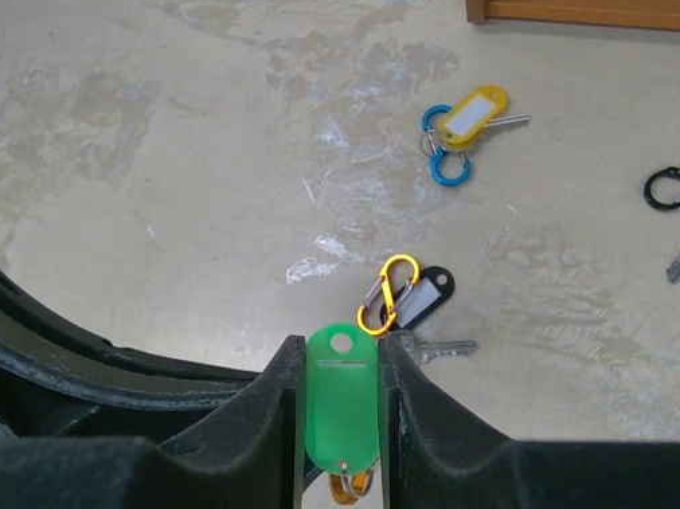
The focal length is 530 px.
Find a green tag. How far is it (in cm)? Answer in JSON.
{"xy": [340, 351], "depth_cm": 14.8}
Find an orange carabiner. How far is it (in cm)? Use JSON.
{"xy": [382, 288], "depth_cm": 30.9}
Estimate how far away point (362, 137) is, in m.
0.330
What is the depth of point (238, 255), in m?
0.339
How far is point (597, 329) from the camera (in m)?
0.278
